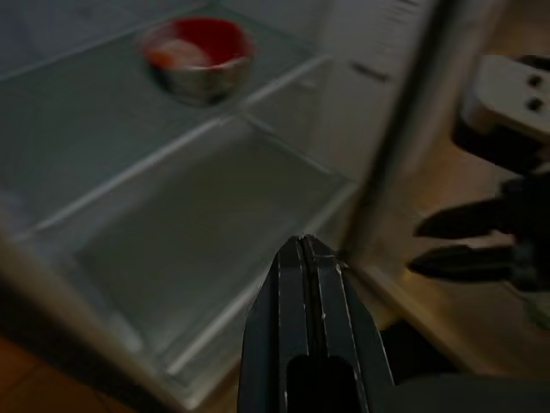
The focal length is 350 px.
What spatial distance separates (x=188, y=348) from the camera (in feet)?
1.53

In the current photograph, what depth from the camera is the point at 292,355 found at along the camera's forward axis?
0.221 feet

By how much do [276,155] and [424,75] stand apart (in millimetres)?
290

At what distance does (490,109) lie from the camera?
146 millimetres

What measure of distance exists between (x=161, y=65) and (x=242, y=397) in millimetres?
373

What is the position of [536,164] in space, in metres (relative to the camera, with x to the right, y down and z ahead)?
(0.117, -0.019, 0.158)

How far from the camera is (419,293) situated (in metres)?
0.76

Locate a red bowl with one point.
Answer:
(196, 53)

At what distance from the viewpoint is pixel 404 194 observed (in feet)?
2.04

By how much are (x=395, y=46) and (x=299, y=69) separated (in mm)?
140

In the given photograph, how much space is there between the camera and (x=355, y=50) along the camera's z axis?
1.664 feet

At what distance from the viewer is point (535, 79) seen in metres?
0.16

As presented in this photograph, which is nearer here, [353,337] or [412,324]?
[353,337]

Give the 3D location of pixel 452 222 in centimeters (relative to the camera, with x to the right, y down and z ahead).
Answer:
(13.1, 1.3, 26.3)

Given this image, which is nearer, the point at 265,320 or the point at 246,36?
the point at 265,320

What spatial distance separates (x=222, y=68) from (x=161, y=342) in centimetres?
36.2

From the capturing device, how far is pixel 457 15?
1.350 ft

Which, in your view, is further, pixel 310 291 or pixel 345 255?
pixel 345 255
